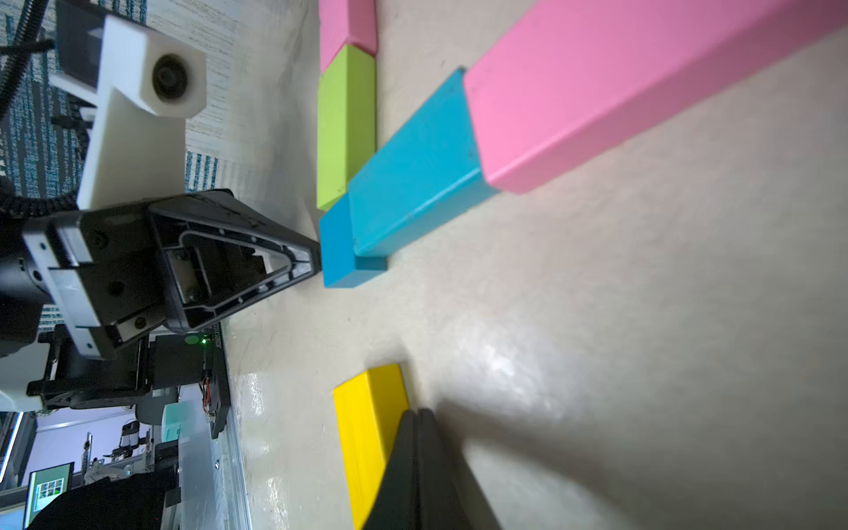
Operator: Work out how long the lime green block at (349, 80) is.
Robot: roughly 0.058 meters
Operator: How much distance separates the camera from the yellow block at (372, 403)?
Robot: roughly 0.100 meters
Operator: If I'm looking through this camera, how far away is the lime green block at (349, 80)?
Robot: roughly 0.122 meters
Operator: Between the pink block at (349, 17) and the teal block at (419, 183), what's closest to the camera?
Robot: the teal block
